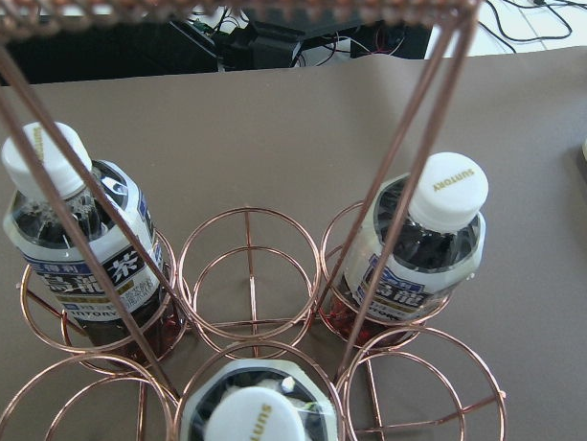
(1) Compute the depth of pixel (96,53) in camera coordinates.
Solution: 20.2 inches
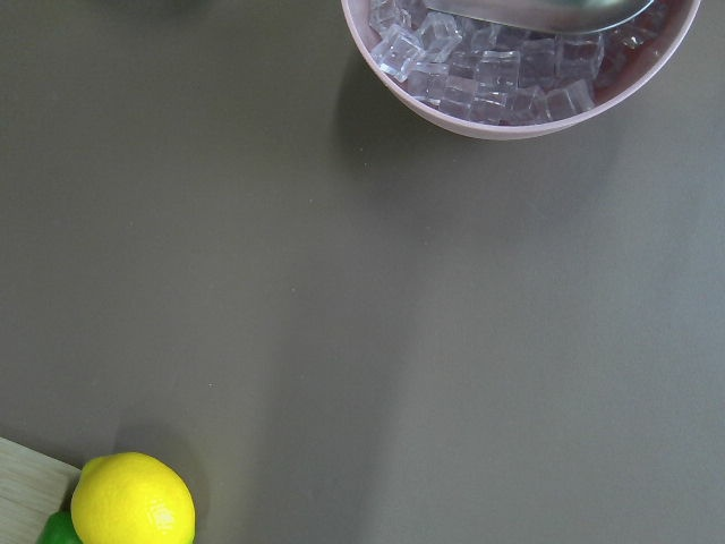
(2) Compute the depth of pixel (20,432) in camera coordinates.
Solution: 16.1 inches
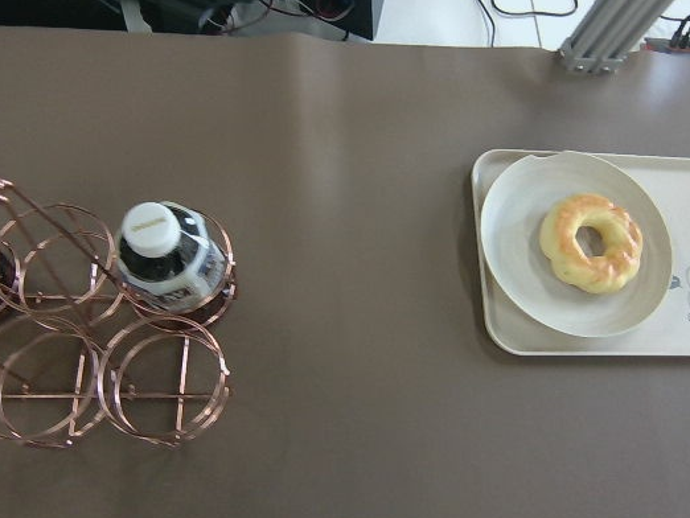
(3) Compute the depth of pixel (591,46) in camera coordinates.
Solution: 26.6 inches
